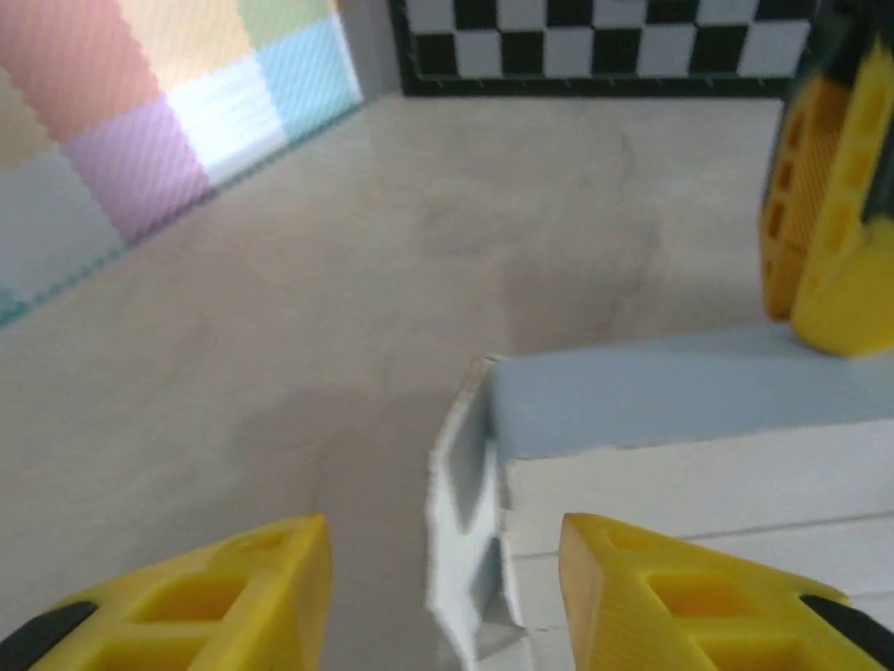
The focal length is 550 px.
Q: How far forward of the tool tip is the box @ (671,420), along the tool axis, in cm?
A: 3.7 centimeters.
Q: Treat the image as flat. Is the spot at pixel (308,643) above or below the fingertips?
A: Below.
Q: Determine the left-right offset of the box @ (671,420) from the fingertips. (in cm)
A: 5.3 centimeters right.
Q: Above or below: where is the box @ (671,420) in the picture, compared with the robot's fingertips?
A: Above.
